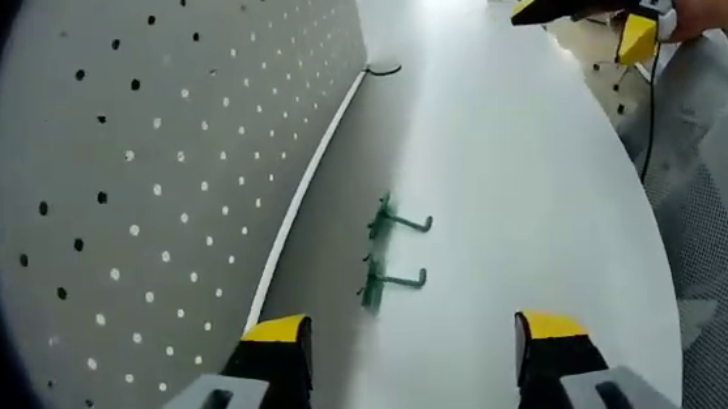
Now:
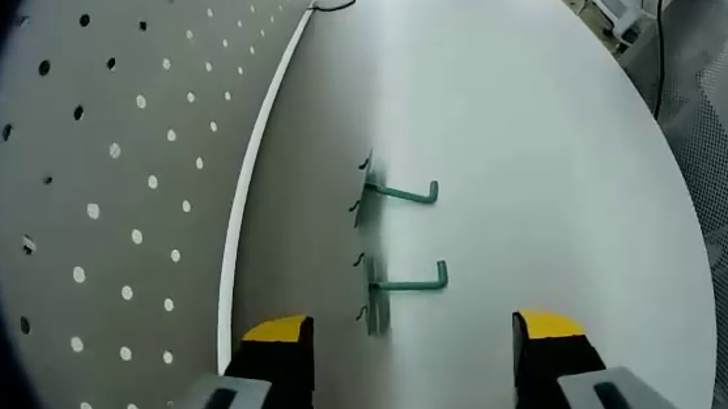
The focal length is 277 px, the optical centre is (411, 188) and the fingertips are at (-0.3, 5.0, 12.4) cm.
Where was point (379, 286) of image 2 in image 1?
[377, 277]
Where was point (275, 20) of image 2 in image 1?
[327, 75]
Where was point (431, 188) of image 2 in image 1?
[427, 221]
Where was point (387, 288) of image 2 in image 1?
[382, 279]
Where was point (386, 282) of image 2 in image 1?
[382, 276]
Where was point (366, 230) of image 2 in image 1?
[377, 242]
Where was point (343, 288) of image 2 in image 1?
[350, 275]
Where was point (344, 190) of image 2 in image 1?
[366, 213]
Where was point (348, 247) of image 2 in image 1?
[362, 250]
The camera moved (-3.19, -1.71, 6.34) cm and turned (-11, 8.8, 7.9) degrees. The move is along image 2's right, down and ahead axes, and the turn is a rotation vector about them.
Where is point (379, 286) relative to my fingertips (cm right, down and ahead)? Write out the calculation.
Match in image 1: (377, 277)
Lens distortion: small
With the camera's turn undone = (377, 277) rotated by (11, -8.8, -7.9) degrees = (344, 229)
Shift in y = 229 - 286 = -57 px
Pixels from centre = 229 - 188 = 41 px
Depth = (focal length * move down - pixels from centre * move ahead) / shift = (277 * (-1.71) - 41 * 6.34) / (-57) = (-473.67 - 259.94) / (-57) = -733.61 / (-57) = 12.9 cm
Right of the camera ~ -1.5 cm
Down from the camera ~ 4.8 cm
Offset = (right, down, depth) - fingertips = (-1.5, 4.8, 12.9) - (-0.3, 5.0, 12.4) = (-1.2, -0.2, 0.5) cm
Between the fingers? yes
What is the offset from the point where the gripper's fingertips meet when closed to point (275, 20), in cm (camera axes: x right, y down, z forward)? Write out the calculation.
Match in image 1: (327, 75)
Lens distortion: too large to triangulate
Estimated depth ~ 19.7 cm
Right of the camera ~ -12.5 cm
Down from the camera ~ -15.4 cm
Offset = (right, down, depth) - fingertips = (-12.5, -15.4, 19.7) - (-0.3, 5.0, 12.4) = (-12.2, -20.4, 7.3) cm
Between the fingers? no
